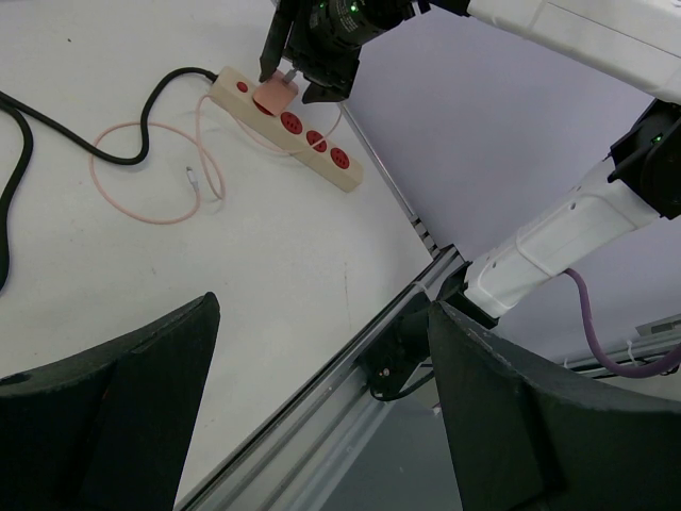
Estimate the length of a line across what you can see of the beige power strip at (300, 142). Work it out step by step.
Real size ≈ 24.1 cm
Edges: (217, 80), (357, 185)
Size in pixels = sqrt((357 - 217)^2 + (185 - 80)^2) = 175 px
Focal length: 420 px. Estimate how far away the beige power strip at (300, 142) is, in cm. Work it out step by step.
Depth = focal length * real size / size in pixels = 420 * 24.1 / 175 = 57.8 cm
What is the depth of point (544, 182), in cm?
68.3
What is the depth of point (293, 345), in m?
0.466
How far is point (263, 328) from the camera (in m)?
0.448
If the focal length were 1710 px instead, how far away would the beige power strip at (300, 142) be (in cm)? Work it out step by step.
Depth = focal length * real size / size in pixels = 1710 * 24.1 / 175 = 235.5 cm
